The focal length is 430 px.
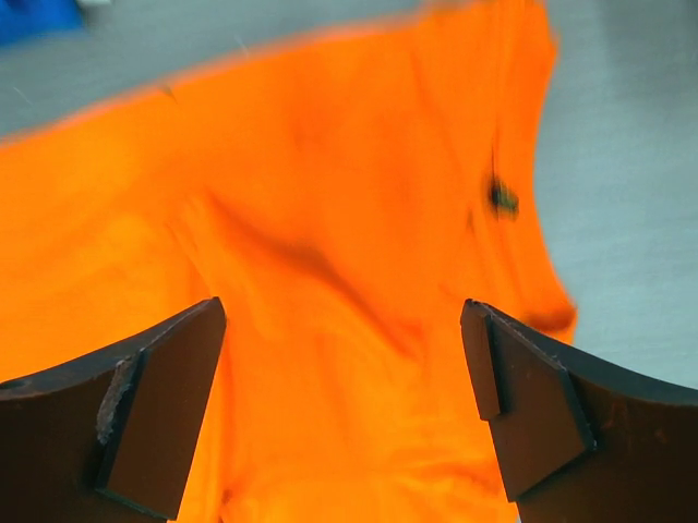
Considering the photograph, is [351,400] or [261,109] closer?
[261,109]

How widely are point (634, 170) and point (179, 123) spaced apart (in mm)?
260

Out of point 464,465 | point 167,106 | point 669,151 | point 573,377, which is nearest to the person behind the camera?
point 573,377

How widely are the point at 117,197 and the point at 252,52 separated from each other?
4.93 inches

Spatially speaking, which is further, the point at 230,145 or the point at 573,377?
the point at 230,145

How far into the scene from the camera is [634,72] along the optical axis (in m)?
0.221

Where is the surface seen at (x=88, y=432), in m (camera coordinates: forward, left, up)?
(0.074, 0.046, -0.030)

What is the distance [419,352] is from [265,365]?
10.1cm

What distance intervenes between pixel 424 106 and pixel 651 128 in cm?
12.1

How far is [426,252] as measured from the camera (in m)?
0.252

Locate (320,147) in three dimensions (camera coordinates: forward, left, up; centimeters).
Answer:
(24.8, 1.8, 6.6)

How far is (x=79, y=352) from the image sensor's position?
0.304 m

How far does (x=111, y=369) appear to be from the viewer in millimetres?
85

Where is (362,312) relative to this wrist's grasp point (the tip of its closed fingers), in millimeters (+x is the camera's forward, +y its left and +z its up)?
(109, -10, -13)

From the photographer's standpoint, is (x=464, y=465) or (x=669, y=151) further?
(x=464, y=465)

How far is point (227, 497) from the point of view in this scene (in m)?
0.307

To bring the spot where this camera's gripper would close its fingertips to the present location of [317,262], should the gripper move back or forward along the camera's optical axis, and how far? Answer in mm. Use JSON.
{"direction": "forward", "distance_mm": 111}

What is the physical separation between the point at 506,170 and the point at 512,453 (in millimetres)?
169

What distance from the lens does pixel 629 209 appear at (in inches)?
9.25

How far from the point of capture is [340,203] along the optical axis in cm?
25.2

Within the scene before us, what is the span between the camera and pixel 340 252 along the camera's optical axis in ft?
0.849

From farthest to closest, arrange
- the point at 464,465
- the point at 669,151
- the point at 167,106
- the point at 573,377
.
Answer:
the point at 464,465 > the point at 167,106 > the point at 669,151 > the point at 573,377

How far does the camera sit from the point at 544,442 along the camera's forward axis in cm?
9.2

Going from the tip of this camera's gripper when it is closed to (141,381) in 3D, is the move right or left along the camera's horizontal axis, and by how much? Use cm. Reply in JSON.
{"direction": "left", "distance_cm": 4.3}

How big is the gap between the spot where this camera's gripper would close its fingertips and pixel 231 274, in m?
0.113

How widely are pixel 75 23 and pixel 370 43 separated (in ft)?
0.556

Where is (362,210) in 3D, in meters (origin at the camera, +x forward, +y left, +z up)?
(0.252, -0.007, 0.030)
